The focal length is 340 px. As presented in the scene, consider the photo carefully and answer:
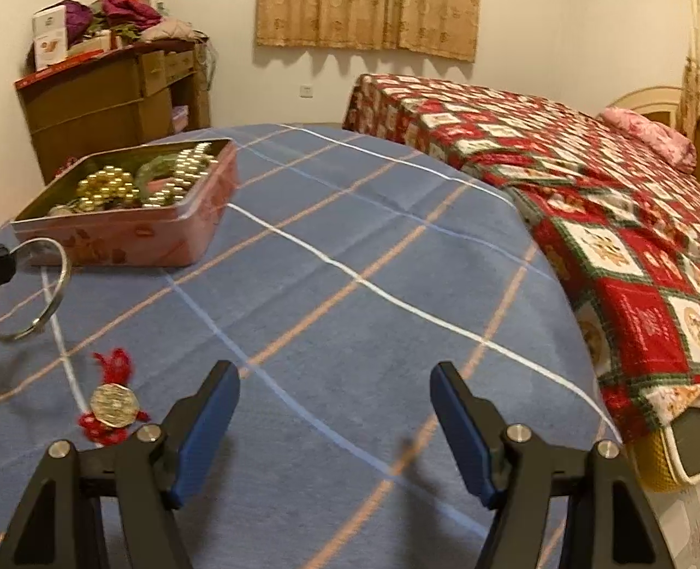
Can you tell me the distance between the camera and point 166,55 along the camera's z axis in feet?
3.512

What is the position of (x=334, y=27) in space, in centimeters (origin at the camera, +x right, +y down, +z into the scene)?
(-7.0, -164.7, 168.6)

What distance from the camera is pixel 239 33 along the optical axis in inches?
64.87

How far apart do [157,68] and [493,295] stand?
1430mm

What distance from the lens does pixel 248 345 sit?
0.575 feet

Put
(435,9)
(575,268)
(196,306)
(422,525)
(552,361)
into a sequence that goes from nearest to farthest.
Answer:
(422,525) → (552,361) → (196,306) → (575,268) → (435,9)

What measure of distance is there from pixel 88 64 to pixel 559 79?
321.2 cm

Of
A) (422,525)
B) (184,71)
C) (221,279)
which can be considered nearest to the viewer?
(422,525)

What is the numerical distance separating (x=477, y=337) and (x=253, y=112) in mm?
2388

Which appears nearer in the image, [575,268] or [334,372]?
[334,372]

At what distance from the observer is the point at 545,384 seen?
6.08 inches

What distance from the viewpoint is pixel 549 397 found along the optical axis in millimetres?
149

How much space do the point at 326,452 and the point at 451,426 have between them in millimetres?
64

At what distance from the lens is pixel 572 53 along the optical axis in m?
1.838

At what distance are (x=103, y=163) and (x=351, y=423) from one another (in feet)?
1.276

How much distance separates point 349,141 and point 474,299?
301 millimetres

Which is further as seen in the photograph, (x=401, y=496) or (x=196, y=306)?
(x=196, y=306)

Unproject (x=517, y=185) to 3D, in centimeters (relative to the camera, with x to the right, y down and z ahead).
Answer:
(22.5, -13.0, 39.2)

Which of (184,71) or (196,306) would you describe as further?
(184,71)

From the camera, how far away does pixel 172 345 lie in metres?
0.170

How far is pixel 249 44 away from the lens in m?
1.724

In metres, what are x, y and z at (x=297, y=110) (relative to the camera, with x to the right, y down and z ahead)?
(-0.361, -1.233, 2.127)

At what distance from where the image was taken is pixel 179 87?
1.486 metres
